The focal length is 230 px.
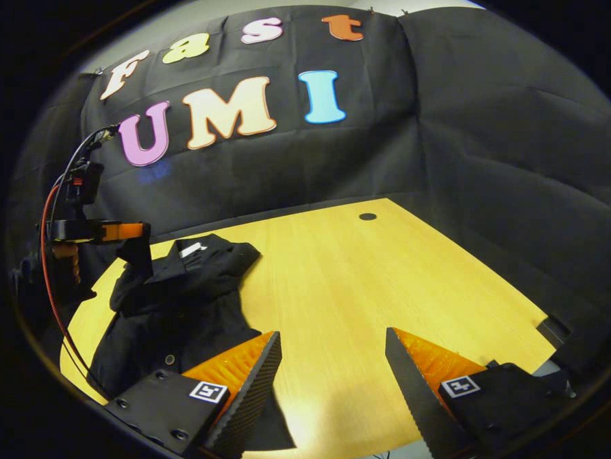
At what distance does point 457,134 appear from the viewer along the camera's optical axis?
2.332ft

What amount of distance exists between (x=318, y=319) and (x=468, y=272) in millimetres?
309

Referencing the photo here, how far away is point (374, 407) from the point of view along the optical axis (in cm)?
16.0

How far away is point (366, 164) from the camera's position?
929 millimetres

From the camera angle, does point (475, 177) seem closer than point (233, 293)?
No

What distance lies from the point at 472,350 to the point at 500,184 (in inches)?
28.56

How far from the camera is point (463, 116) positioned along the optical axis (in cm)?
64.6

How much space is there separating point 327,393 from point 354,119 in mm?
1002

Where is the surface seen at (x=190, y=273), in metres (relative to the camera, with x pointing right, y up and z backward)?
(-0.236, -0.092, -0.407)

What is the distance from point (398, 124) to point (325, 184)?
471 millimetres

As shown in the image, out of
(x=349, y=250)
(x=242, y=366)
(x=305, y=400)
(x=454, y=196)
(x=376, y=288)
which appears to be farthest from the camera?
(x=454, y=196)

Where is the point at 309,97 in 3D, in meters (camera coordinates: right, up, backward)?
(0.002, 0.618, -0.780)

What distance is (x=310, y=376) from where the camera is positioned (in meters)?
0.22

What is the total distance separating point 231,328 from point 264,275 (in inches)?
6.45

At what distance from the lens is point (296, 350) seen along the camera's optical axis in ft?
0.87

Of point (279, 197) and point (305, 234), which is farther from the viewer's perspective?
point (279, 197)

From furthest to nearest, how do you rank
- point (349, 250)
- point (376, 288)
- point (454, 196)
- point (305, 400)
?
1. point (454, 196)
2. point (349, 250)
3. point (376, 288)
4. point (305, 400)

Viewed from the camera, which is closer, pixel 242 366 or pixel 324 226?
pixel 242 366

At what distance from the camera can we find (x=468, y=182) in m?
0.73

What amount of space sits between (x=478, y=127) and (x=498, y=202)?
13.54 inches

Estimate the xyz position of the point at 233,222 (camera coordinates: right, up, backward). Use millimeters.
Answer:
(-309, 40, -946)

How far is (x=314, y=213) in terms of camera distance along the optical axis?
2.463 feet

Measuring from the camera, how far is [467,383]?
0.167 ft
